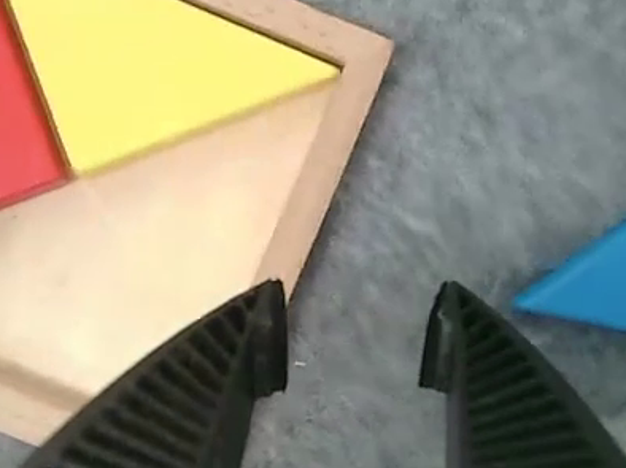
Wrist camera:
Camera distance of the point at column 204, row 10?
I'd say 181 mm.
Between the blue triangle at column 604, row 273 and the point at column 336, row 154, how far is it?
Around 73 mm, point to point.
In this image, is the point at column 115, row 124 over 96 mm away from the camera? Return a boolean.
True
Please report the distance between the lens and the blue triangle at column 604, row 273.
Depth: 175 mm.
